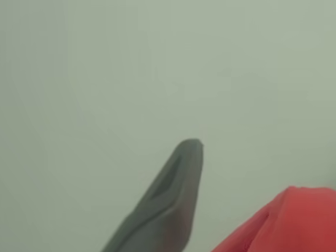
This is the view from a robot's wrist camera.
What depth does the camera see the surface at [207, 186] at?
0.661 m.
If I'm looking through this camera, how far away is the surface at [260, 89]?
0.620 m.
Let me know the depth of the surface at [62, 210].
0.620 m.
